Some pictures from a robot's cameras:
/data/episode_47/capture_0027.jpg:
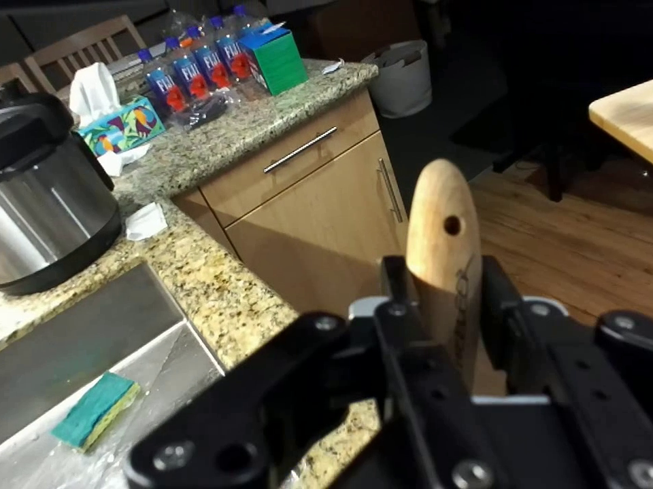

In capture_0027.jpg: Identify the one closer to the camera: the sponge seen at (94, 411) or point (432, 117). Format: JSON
{"result": "sponge seen at (94, 411)"}
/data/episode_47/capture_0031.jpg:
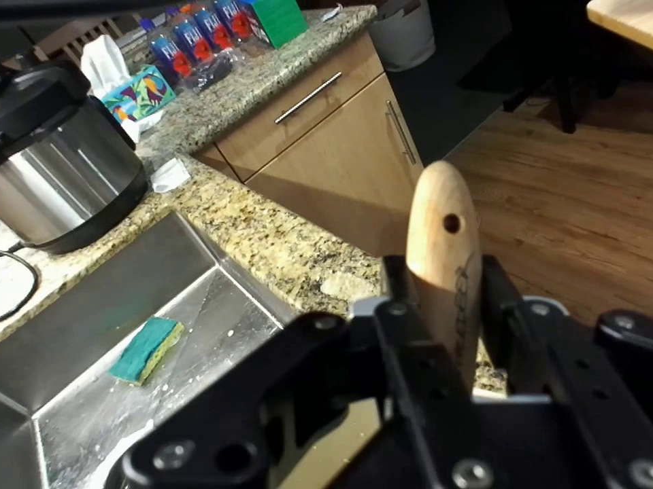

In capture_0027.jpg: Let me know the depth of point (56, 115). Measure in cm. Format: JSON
{"result_cm": 75.7}
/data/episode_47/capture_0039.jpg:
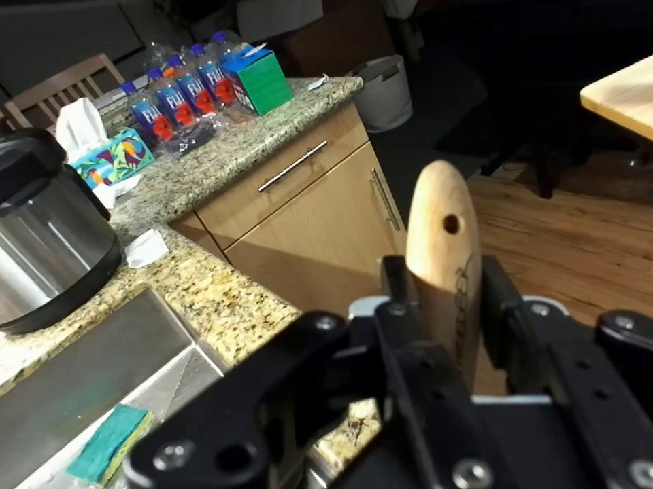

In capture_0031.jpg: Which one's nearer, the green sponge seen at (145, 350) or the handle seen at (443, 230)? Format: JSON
{"result": "handle"}
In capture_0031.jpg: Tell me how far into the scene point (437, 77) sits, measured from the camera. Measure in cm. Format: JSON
{"result_cm": 263.0}
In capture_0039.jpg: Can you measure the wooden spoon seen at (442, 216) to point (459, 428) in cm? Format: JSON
{"result_cm": 8.1}
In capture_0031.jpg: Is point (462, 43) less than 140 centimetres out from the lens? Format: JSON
{"result": false}
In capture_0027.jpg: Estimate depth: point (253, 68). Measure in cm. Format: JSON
{"result_cm": 128.1}
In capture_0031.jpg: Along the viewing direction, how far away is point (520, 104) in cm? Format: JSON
{"result_cm": 211.4}
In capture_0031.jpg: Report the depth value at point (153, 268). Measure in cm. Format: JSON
{"result_cm": 86.2}
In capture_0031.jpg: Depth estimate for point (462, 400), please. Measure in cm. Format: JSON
{"result_cm": 8.7}
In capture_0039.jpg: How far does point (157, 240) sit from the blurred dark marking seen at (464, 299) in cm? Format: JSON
{"result_cm": 78.5}
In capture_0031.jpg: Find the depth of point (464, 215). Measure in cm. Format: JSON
{"result_cm": 15.0}
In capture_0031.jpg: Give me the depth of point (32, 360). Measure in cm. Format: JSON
{"result_cm": 81.1}
